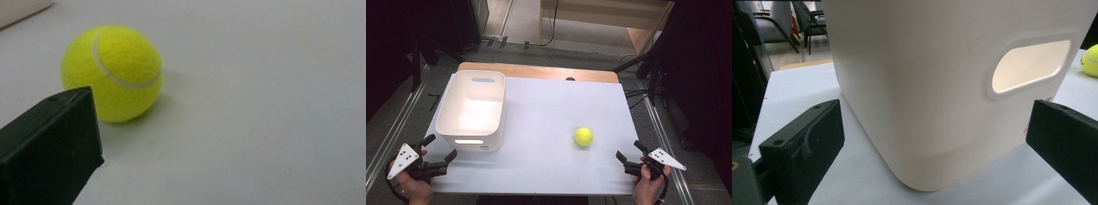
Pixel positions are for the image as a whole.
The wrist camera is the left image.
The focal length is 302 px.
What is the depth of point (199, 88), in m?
0.240
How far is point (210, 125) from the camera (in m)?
0.203
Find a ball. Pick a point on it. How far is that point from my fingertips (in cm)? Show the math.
Where the fingertips would meet: at (247, 125), depth ≈ 11.2 cm
Ball: at (113, 74), depth ≈ 18.0 cm
Forward = object depth - fingertip depth = 18.0 - 11.2 = 6.8 cm
Right of the fingertips ≈ -7.5 cm
Down from the fingertips ≈ -2.6 cm
Total distance = √(forward² + right² + down²) = √(6.8² + (-7.5)² + (-2.6)²) = 10.5 cm
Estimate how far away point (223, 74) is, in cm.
25.1
